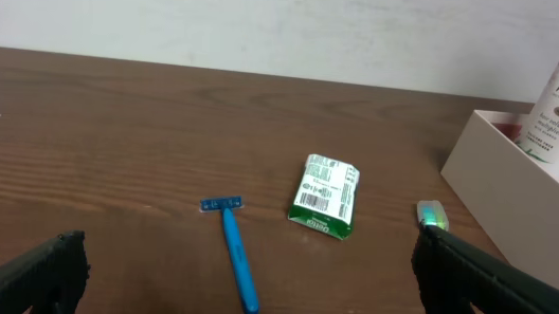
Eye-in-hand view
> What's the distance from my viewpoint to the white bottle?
304 mm
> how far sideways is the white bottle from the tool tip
272 mm to the right
